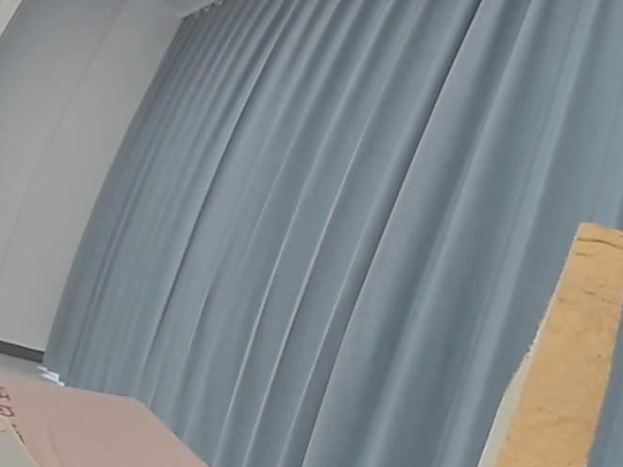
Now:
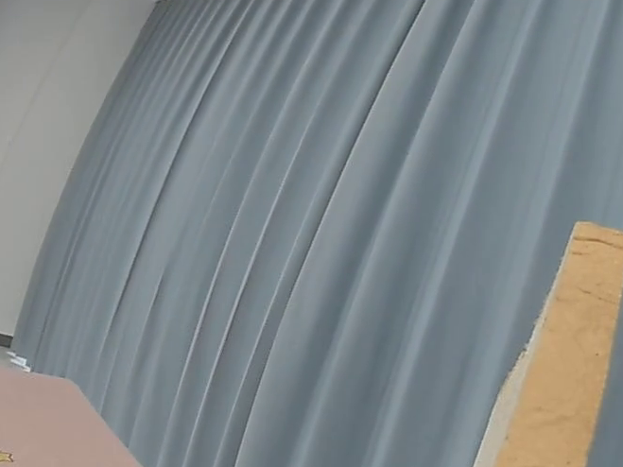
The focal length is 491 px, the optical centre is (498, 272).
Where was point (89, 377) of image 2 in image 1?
[131, 393]
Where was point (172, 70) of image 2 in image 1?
[206, 85]
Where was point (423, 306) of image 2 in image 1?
[492, 319]
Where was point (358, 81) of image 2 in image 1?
[409, 96]
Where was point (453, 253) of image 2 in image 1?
[521, 266]
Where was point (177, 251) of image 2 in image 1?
[223, 267]
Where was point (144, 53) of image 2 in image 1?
[174, 69]
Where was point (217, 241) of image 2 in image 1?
[268, 256]
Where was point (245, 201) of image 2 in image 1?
[296, 216]
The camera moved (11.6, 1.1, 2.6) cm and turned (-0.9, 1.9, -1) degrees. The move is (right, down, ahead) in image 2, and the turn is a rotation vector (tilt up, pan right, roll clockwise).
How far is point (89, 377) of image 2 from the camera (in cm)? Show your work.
Same point in image 1: (131, 393)
Lens distortion: too large to triangulate
Depth by eye ≈ 179.7 cm
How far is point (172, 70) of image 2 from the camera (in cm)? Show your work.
Same point in image 1: (206, 85)
Lens distortion: too large to triangulate
Depth by eye ≈ 230.4 cm
